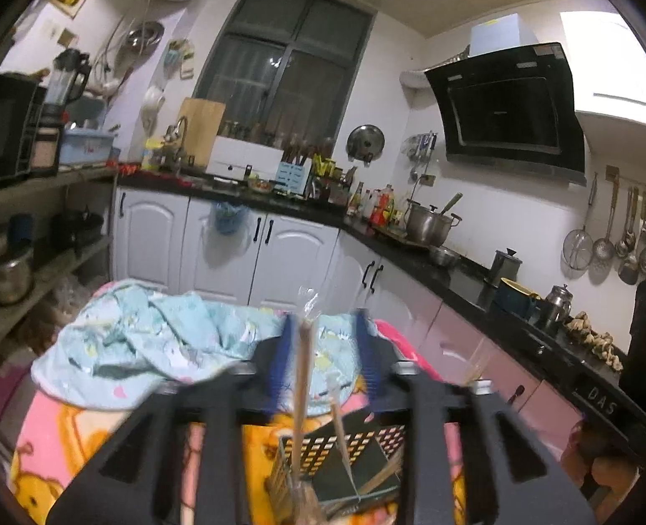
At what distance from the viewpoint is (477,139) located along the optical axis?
1.071 m

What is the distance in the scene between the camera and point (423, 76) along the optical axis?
1.483 meters

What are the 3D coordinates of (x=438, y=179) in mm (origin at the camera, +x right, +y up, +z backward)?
(766, 544, -1512)

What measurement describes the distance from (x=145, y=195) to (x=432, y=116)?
1.972 meters

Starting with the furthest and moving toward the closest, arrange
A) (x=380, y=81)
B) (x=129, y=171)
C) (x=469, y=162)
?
(x=380, y=81) > (x=469, y=162) > (x=129, y=171)

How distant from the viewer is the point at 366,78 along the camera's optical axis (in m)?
1.661

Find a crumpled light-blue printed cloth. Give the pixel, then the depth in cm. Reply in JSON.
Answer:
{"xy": [154, 340], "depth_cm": 34.1}

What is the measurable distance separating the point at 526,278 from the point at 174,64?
241.4 centimetres

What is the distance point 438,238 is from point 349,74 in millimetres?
1554

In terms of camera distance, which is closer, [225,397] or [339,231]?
[225,397]

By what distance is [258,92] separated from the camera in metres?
1.630

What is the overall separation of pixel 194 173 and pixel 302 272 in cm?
100.3

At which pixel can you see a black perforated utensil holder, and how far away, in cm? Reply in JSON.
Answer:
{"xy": [362, 442], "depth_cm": 23.5}

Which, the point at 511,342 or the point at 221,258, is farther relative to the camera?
the point at 221,258

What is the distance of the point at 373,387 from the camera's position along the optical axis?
7.2 centimetres

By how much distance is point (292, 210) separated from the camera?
1.320m

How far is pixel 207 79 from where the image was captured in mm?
1446

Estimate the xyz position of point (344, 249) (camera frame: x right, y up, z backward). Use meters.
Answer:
(0.113, 0.068, -1.365)

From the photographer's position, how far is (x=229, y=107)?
1596 millimetres
